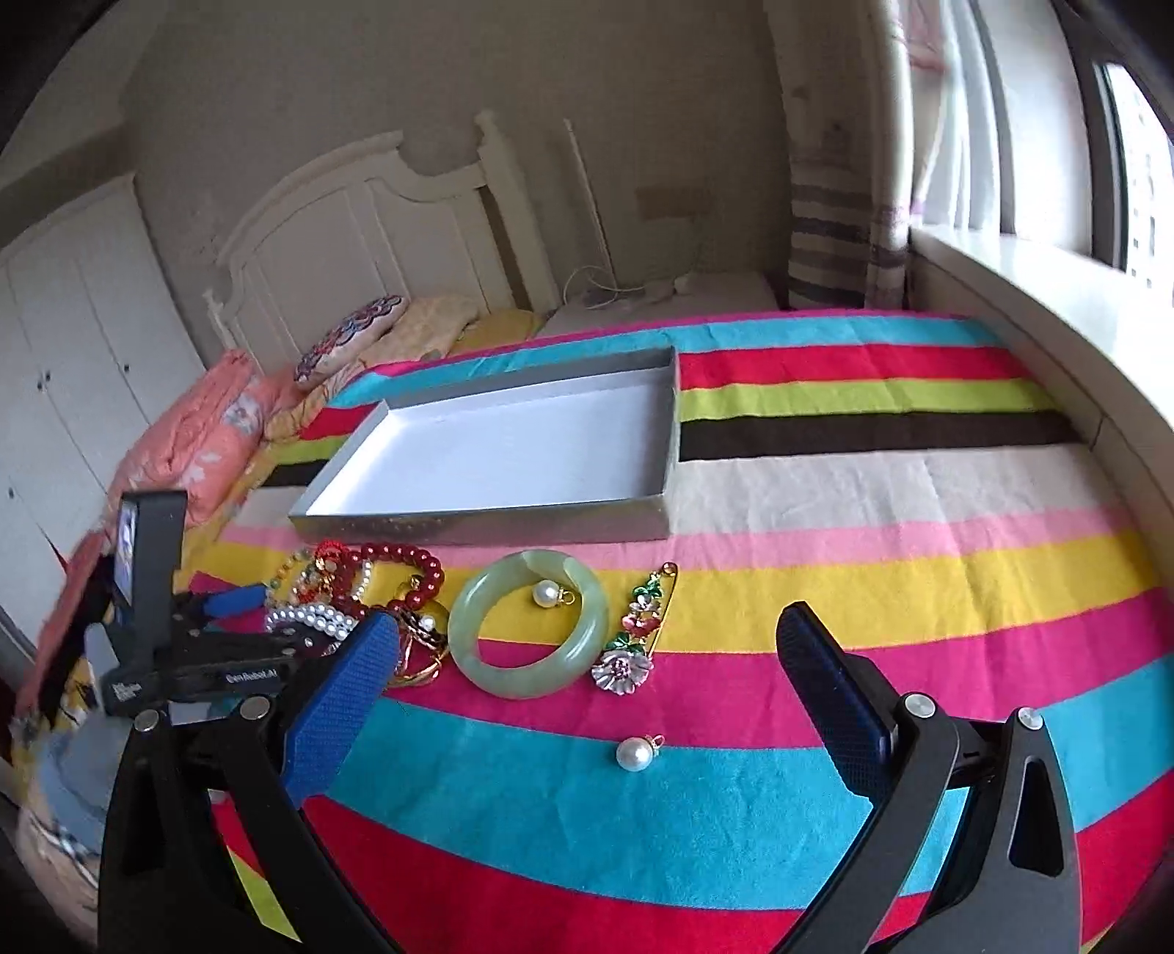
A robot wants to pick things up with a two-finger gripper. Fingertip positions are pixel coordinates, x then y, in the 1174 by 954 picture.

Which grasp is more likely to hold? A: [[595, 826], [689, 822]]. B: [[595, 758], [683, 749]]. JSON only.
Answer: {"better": "B", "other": "misses"}

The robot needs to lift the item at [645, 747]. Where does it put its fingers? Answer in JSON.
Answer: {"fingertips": [[596, 779], [679, 728]]}

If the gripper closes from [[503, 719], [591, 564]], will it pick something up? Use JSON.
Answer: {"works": true}

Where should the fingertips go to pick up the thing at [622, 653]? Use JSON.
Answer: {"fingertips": [[495, 714], [595, 567]]}

